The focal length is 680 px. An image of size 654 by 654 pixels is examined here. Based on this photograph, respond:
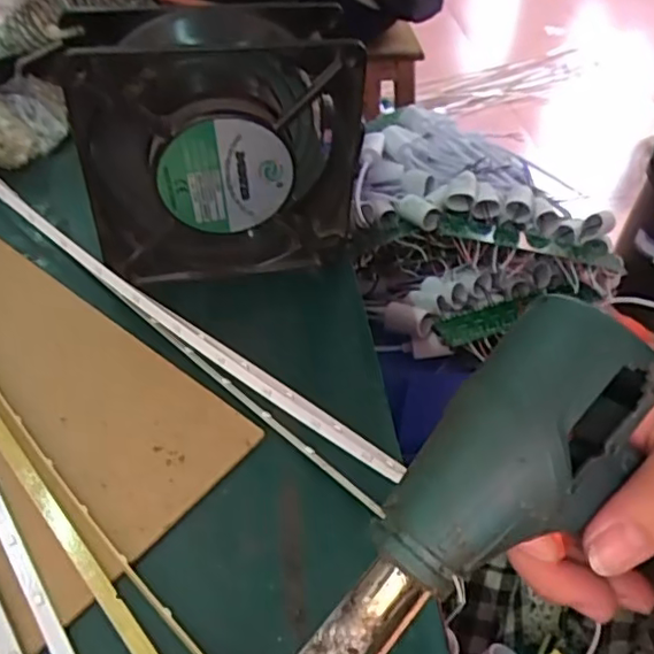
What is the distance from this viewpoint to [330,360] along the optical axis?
314 mm

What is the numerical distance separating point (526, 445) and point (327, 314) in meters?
0.180

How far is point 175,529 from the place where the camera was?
25.0 cm

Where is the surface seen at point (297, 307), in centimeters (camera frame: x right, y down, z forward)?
(-1.5, -1.0, 33.7)

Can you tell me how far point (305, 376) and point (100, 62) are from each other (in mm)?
150

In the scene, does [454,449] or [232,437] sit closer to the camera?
[454,449]

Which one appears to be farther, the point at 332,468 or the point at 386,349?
the point at 386,349

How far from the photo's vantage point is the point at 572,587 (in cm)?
22.5

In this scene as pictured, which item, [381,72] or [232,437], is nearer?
[232,437]

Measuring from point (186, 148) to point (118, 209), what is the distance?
0.186 feet

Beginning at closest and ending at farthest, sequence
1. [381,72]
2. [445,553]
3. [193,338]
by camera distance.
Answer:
[445,553]
[193,338]
[381,72]

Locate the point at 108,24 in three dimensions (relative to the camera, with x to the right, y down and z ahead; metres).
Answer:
(-0.087, -0.121, 0.274)

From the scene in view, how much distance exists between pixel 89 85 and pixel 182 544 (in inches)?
6.89

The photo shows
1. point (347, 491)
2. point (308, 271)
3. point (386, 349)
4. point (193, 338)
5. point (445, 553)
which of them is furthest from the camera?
point (386, 349)

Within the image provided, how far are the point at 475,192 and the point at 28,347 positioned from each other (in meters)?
0.547

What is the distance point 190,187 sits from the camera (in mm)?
301

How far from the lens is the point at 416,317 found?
69.8 centimetres

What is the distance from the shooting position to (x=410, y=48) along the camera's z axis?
1.257 meters

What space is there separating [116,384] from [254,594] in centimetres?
11.0

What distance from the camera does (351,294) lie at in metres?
0.353

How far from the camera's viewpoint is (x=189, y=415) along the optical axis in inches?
11.13

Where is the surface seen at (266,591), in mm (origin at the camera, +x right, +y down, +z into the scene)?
(-21, 93, 237)

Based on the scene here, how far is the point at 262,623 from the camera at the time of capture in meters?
0.230
